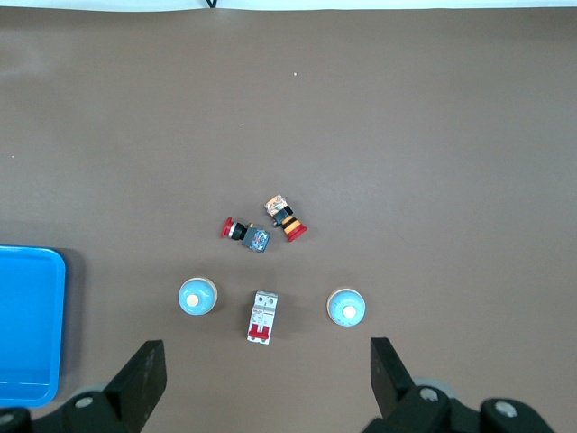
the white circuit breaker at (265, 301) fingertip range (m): 0.407
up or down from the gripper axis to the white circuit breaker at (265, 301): down
